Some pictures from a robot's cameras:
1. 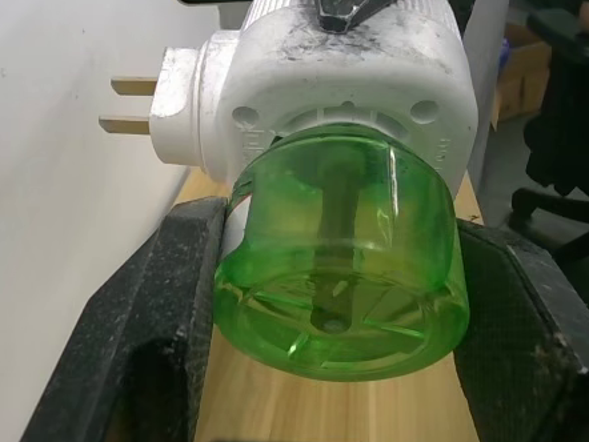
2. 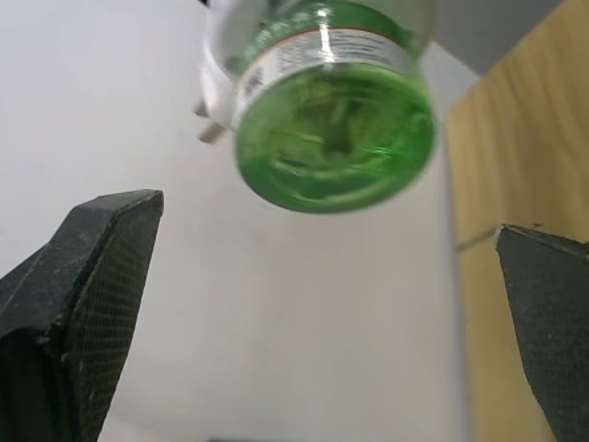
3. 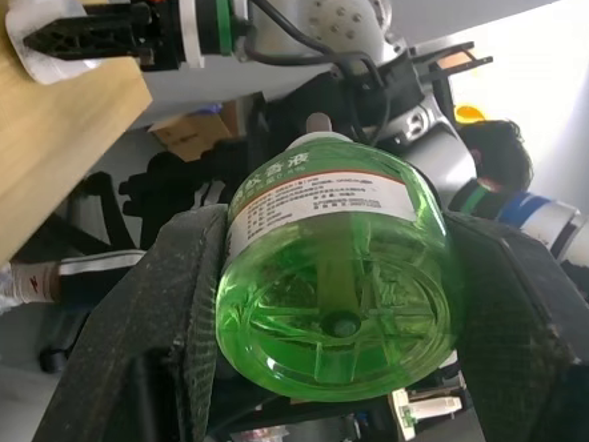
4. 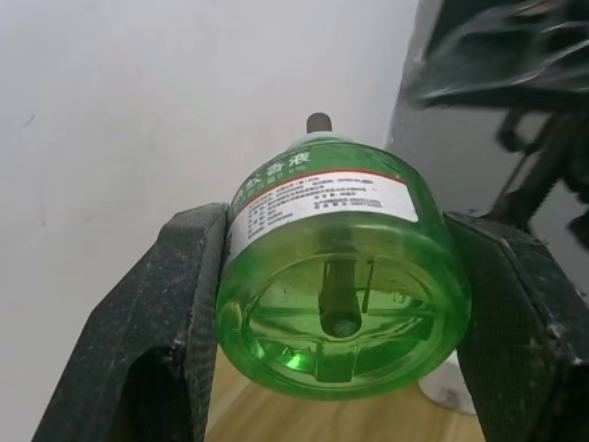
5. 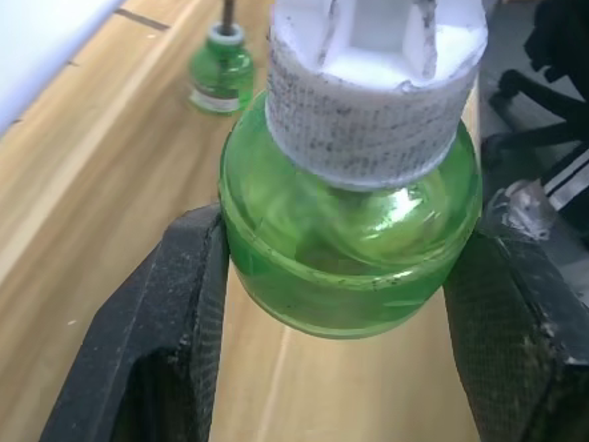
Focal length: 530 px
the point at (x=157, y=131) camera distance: 30.8 cm
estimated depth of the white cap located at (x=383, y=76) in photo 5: 5.6 cm
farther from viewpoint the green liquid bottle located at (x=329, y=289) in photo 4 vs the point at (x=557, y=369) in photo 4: the green liquid bottle located at (x=329, y=289) in photo 4
